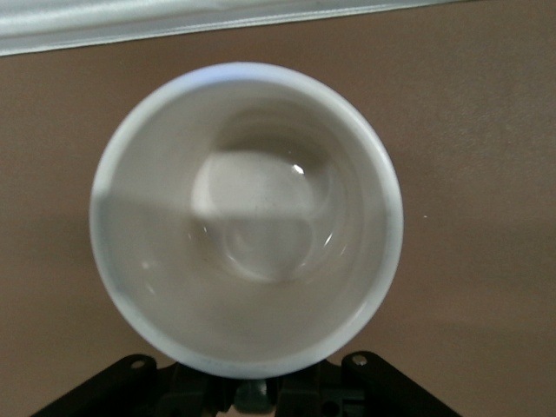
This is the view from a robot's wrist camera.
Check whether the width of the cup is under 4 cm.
No
